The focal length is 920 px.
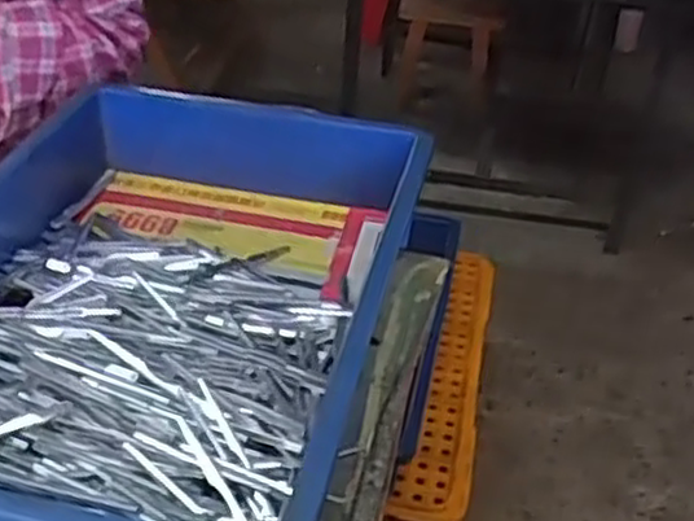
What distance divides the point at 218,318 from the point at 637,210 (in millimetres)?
1213

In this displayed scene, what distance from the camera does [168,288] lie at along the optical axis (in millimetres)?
610

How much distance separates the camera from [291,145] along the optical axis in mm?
744

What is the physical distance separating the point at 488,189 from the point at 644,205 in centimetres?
27.4

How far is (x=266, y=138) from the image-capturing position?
73.8 cm

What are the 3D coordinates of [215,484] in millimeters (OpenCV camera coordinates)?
(-67, 114, 460)

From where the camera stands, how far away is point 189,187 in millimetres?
749

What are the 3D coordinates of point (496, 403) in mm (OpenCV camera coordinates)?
(215, 208, 1326)

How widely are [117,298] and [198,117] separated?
0.210 metres

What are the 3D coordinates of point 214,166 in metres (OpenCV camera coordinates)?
(-0.114, -0.079, 0.791)

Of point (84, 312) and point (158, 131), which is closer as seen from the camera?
point (84, 312)

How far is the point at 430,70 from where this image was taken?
7.015 ft

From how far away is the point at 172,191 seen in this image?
0.747 m

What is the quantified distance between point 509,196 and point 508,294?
0.801 ft

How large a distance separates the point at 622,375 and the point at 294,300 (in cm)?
88.5

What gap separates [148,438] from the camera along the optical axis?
1.572 feet

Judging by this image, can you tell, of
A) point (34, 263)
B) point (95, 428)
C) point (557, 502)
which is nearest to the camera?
point (95, 428)

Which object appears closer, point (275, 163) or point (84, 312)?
point (84, 312)

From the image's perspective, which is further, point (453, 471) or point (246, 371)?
point (453, 471)

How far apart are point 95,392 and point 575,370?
1.006 metres

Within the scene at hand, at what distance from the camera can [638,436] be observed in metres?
1.276

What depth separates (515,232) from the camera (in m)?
1.677

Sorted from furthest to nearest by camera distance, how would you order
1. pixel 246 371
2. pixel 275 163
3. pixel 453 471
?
pixel 453 471
pixel 275 163
pixel 246 371
